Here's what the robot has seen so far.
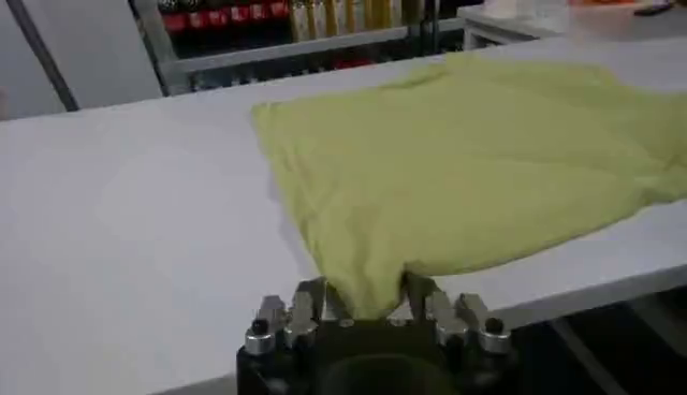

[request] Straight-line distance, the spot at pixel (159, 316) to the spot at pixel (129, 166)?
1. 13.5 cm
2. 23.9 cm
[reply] 2
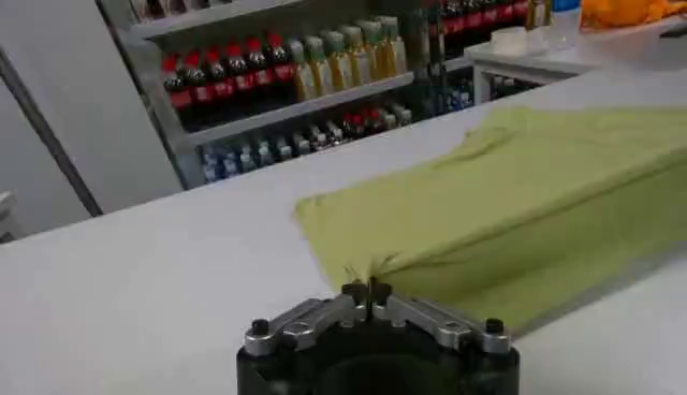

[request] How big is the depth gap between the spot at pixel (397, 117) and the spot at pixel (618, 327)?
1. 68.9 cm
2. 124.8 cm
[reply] 2
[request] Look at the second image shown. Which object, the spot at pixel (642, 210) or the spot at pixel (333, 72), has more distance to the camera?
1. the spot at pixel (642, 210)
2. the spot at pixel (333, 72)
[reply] 2
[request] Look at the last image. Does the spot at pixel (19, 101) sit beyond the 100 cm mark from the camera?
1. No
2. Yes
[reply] 2
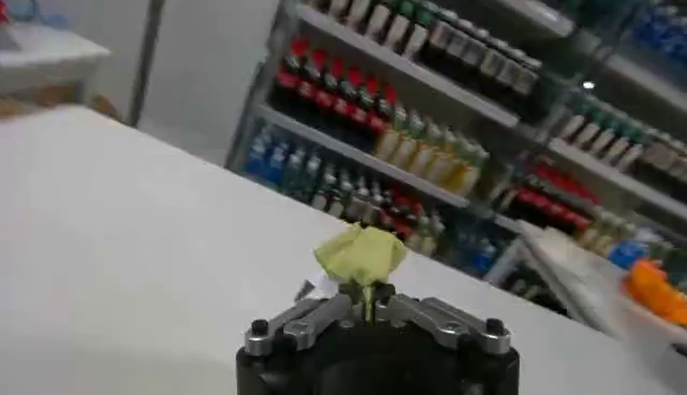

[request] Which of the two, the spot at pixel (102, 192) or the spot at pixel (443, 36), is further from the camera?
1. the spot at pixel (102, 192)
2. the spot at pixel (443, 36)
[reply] 2
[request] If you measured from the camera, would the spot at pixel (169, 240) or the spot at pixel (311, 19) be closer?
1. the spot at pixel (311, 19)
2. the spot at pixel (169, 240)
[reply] 2
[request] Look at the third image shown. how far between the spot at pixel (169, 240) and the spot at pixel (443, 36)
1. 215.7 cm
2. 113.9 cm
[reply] 2
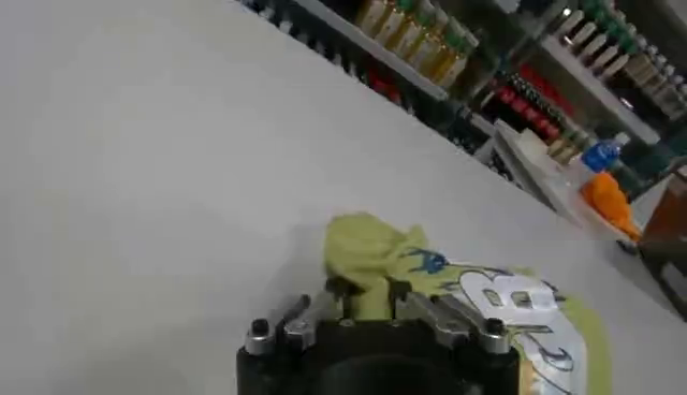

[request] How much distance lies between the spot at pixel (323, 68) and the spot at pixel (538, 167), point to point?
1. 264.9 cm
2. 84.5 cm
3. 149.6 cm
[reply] 2
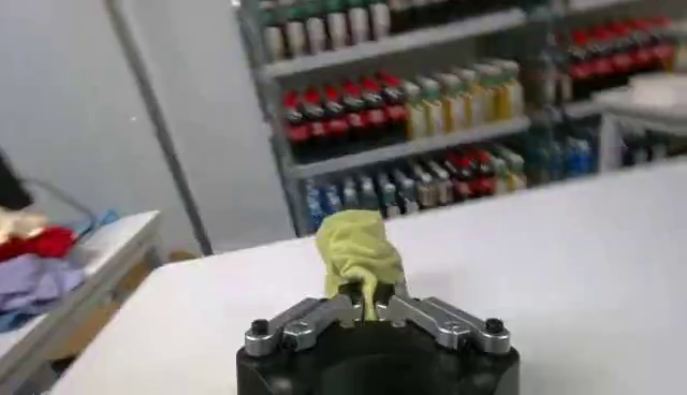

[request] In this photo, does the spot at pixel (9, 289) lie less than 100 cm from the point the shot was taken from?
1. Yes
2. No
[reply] 1
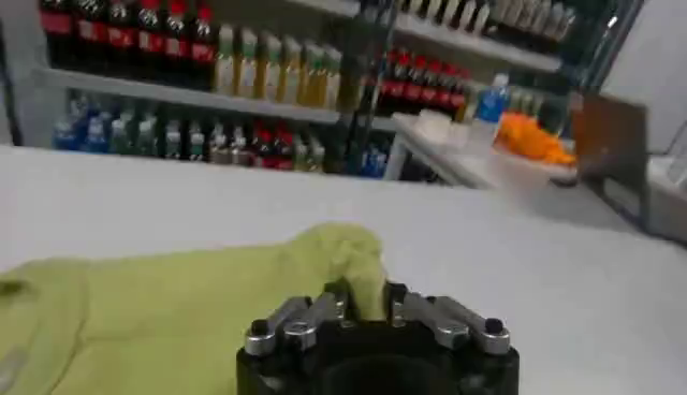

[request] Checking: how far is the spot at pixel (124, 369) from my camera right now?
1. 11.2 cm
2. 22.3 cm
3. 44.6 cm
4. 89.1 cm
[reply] 2
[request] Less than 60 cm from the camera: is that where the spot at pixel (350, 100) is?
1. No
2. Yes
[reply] 1
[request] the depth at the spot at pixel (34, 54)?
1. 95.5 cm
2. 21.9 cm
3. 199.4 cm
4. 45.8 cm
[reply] 1
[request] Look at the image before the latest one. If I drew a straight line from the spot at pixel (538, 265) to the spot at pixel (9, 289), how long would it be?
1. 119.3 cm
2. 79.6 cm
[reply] 2
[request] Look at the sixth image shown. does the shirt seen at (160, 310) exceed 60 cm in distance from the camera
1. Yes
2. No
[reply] 2
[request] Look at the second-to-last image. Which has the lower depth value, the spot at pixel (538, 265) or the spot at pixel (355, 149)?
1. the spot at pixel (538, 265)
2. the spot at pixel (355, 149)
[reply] 1
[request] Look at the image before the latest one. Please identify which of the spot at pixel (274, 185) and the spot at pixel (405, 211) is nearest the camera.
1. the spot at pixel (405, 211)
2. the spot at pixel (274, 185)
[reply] 1
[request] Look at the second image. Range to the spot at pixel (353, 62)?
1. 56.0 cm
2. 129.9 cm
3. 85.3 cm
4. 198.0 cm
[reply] 2
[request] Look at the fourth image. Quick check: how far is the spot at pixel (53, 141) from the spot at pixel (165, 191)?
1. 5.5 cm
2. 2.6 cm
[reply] 1
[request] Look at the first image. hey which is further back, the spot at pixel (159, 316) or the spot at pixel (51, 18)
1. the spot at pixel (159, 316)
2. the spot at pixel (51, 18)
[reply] 2
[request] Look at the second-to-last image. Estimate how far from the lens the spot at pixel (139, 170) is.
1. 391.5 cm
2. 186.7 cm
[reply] 2
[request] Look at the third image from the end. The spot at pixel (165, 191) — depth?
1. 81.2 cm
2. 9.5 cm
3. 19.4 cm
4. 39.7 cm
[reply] 3
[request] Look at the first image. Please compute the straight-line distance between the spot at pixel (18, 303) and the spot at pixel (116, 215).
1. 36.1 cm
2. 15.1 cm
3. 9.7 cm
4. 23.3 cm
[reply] 3
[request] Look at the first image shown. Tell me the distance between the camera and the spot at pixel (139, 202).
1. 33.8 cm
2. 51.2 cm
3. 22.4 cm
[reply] 1
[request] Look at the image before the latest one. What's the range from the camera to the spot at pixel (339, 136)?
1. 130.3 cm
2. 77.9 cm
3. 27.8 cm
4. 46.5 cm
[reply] 1
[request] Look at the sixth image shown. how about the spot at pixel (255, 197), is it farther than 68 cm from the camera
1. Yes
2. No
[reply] 2
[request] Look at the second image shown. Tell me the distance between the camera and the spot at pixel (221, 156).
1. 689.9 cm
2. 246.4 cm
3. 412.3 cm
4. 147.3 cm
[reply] 4
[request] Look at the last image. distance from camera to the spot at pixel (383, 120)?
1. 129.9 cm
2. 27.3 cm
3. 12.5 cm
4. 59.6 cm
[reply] 1
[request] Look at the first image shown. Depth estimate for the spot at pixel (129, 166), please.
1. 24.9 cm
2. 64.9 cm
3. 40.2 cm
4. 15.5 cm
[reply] 3
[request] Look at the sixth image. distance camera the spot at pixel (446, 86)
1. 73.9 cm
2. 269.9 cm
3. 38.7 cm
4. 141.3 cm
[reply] 4
